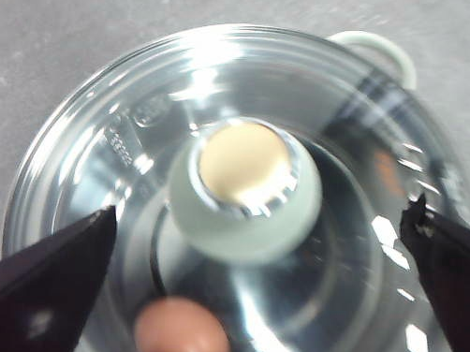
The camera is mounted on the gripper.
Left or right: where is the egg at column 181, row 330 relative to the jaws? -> left
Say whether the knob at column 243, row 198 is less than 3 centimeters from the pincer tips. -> no
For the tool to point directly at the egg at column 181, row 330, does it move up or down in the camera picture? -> down
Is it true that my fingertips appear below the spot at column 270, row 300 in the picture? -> no
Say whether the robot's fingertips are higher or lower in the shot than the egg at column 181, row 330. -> higher
